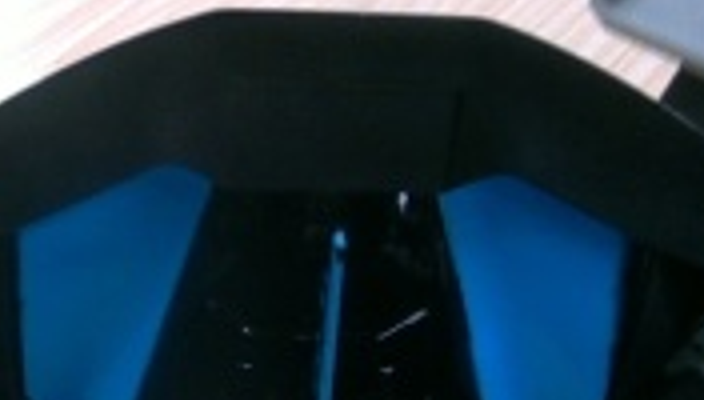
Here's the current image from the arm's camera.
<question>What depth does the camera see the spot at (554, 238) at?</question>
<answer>About 7.8 centimeters.</answer>
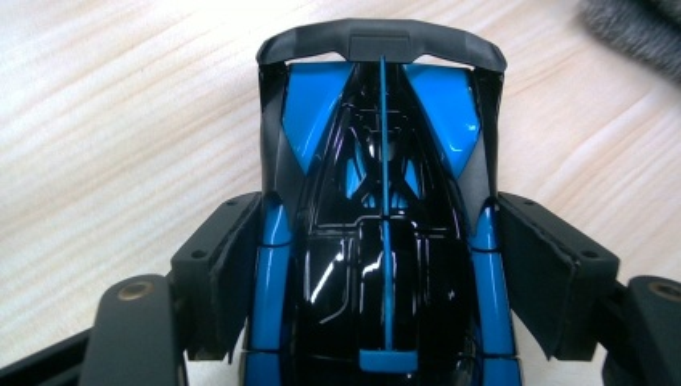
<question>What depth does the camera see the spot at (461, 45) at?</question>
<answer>About 8.7 centimeters.</answer>
